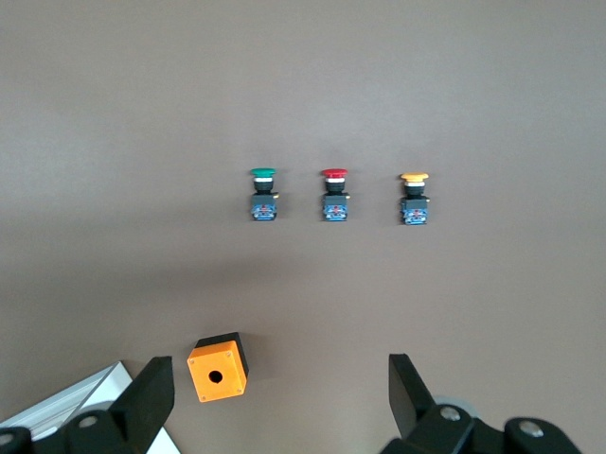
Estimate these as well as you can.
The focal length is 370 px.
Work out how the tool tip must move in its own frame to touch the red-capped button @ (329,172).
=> Right by 5.0cm, then up by 9.8cm, then forward by 39.2cm.
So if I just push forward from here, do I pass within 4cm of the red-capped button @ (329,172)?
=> No.
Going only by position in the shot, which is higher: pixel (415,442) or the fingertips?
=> The fingertips.
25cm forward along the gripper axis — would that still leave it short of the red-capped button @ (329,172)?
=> Yes.
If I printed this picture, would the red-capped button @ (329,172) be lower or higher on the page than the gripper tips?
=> Higher.
